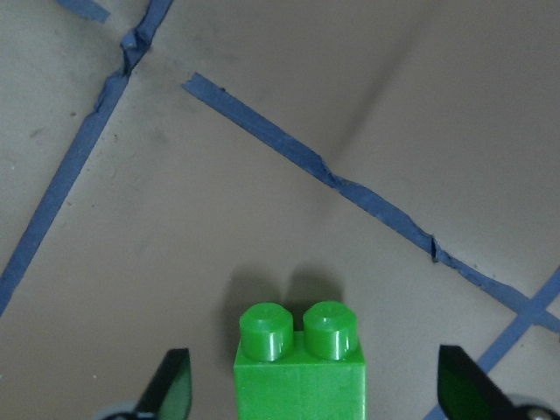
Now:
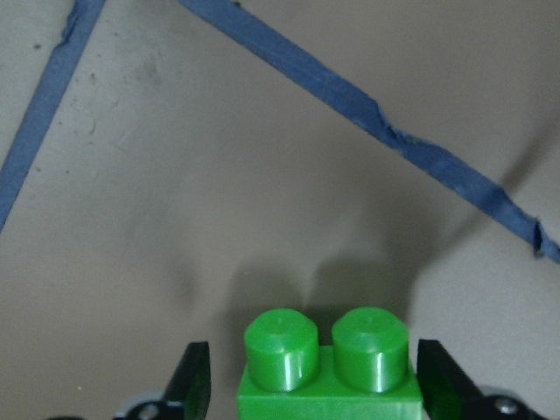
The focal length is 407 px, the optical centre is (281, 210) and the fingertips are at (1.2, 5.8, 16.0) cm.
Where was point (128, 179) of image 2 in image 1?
[140, 211]
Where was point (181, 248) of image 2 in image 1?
[181, 261]
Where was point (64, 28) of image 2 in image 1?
[95, 102]
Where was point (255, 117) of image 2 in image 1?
[236, 166]
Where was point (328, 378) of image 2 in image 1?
[300, 351]
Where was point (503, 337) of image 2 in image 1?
[415, 320]
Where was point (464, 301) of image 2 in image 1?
[387, 295]
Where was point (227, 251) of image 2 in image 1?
[219, 262]
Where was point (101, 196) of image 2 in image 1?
[118, 223]
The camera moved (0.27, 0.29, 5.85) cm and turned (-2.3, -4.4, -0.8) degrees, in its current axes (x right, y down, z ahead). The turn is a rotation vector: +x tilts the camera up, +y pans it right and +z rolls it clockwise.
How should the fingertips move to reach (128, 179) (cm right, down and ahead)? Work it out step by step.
Same point in image 1: (140, 211)
Lens distortion: small
Corrected for the turn = (140, 211) rotated by (2.3, 4.4, 0.8) degrees = (174, 193)
Parallax in x = 174 - 128 = 46 px
Pixels from centre = 174 - 281 = -107 px
Depth = (focal length * move right - pixels from centre * move ahead) / parallax = (407 * 0.27 - (-107) * 5.85) / 46 = (109.89 - (-625.95)) / 46 = 735.84 / 46 = 16.0 cm
Right of the camera = (x - centre x) * depth / focal length = (128 - 281) * 16.0 / 407 = -6.0 cm
Down from the camera = (y - centre y) * depth / focal length = (179 - 210) * 16.0 / 407 = -1.2 cm
From the fingertips = (right, down, depth) - fingertips = (-6.0, -1.2, 16.0) - (1.2, 5.8, 16.0) = (-7.2, -7.0, 0.0) cm
Would the fingertips close on that exact spot? no
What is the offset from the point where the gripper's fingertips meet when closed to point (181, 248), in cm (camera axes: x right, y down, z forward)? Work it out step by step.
Same point in image 1: (181, 261)
Lens distortion: small
Corrected for the turn = (181, 261) rotated by (2.3, 4.4, 0.8) degrees = (213, 243)
Parallax in x = 213 - 181 = 32 px
Pixels from centre = 213 - 281 = -68 px
Depth = (focal length * move right - pixels from centre * move ahead) / parallax = (407 * 0.27 - (-68) * 5.85) / 32 = (109.89 - (-397.8)) / 32 = 507.69 / 32 = 15.9 cm
Right of the camera = (x - centre x) * depth / focal length = (181 - 281) * 15.9 / 407 = -3.9 cm
Down from the camera = (y - centre y) * depth / focal length = (248 - 210) * 15.9 / 407 = 1.5 cm
From the fingertips = (right, down, depth) - fingertips = (-3.9, 1.5, 15.9) - (1.2, 5.8, 16.0) = (-5.1, -4.3, -0.1) cm
Would the fingertips close on that exact spot? no
